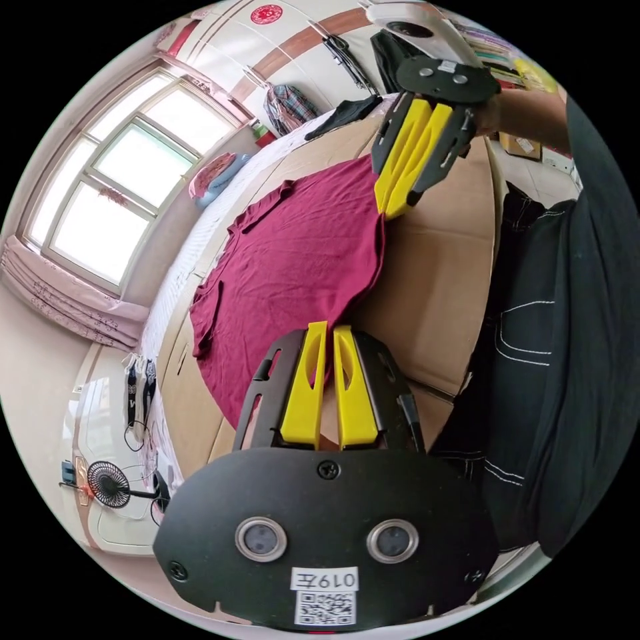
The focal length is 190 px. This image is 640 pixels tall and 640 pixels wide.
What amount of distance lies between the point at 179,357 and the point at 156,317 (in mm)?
1408

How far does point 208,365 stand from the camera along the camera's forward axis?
424 mm

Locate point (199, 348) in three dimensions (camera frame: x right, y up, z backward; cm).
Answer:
(-32.8, -6.6, -43.3)

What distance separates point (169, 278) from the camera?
1.690 meters

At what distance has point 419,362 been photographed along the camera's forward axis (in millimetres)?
196

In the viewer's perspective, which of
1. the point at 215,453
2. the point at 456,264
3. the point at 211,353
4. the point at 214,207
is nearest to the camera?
the point at 456,264

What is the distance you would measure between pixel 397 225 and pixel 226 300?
454 mm

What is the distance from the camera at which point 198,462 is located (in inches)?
13.70

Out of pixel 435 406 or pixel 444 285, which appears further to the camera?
pixel 444 285

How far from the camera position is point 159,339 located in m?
1.094

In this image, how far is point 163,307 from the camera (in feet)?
4.528

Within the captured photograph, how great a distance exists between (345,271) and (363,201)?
15.7cm

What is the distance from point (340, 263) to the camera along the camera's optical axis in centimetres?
29.1

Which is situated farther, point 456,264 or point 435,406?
point 456,264

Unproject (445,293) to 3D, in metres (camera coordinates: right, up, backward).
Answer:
(0.149, 0.036, -0.200)

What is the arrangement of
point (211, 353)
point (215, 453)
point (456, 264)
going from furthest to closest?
point (211, 353) > point (215, 453) > point (456, 264)

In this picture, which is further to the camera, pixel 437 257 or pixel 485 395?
pixel 437 257

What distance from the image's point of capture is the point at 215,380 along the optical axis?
0.384 meters

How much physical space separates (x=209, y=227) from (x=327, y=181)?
1.418 m

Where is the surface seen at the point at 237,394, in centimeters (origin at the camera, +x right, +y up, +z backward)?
(-16.4, -13.4, -31.9)

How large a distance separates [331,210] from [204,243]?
131.2 centimetres

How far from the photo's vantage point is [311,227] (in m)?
0.362

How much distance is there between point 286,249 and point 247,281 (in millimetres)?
131
